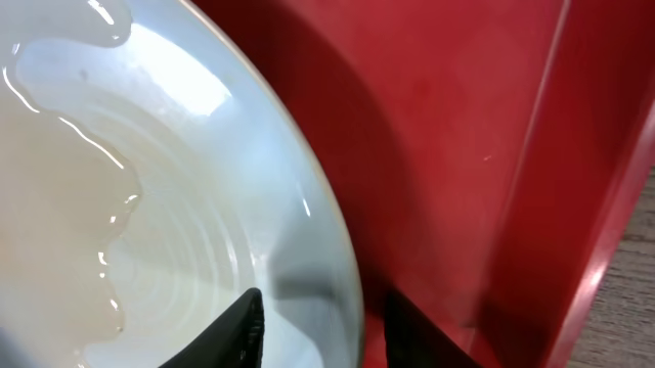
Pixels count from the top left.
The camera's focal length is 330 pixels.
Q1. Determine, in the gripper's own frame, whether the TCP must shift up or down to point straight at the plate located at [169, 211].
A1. Up.

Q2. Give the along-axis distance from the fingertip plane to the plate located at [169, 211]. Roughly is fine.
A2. 17 mm.

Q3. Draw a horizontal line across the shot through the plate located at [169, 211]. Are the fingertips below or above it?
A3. Below.

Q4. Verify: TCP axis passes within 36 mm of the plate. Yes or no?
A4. No.

